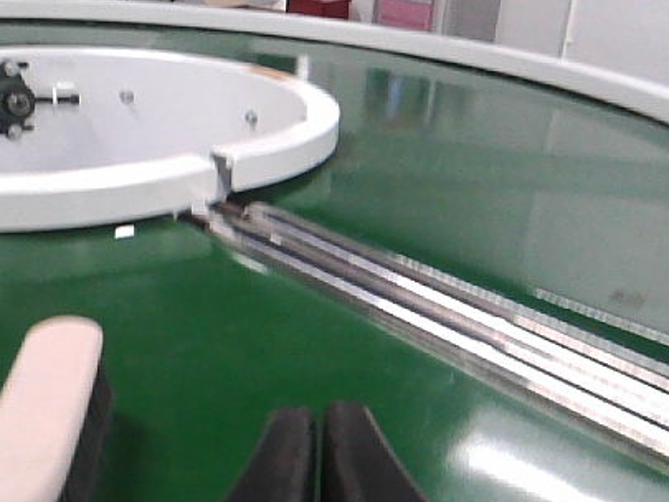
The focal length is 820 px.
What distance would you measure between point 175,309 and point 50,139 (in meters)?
0.700

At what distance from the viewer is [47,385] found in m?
0.355

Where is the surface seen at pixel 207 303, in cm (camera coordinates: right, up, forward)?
(-8.7, -3.6, 55.8)

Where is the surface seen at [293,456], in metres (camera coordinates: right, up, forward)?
(-0.005, -0.025, 0.099)

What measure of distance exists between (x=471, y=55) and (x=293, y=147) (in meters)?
0.791

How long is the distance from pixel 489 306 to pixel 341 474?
502mm

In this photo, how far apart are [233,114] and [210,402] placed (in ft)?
2.385

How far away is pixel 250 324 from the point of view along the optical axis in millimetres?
533

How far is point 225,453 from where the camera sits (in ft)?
1.345

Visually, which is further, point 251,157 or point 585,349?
point 251,157

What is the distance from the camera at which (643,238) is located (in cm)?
73.6

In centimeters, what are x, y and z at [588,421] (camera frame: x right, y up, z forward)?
(14.1, -9.5, 46.0)

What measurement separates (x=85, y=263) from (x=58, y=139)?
615 mm

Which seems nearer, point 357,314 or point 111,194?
point 357,314

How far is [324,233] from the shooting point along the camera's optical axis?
0.694 m

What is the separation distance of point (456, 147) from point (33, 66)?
0.585m

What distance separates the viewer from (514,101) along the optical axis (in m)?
1.239

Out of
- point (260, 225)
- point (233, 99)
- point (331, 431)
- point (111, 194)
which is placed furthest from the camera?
point (233, 99)

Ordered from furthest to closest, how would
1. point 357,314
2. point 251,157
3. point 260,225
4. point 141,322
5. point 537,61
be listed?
1. point 537,61
2. point 251,157
3. point 260,225
4. point 357,314
5. point 141,322

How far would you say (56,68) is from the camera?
3.709 ft

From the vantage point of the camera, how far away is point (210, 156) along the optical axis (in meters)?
0.738

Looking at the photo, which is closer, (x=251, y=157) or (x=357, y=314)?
(x=357, y=314)

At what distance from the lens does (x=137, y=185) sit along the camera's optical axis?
664 millimetres
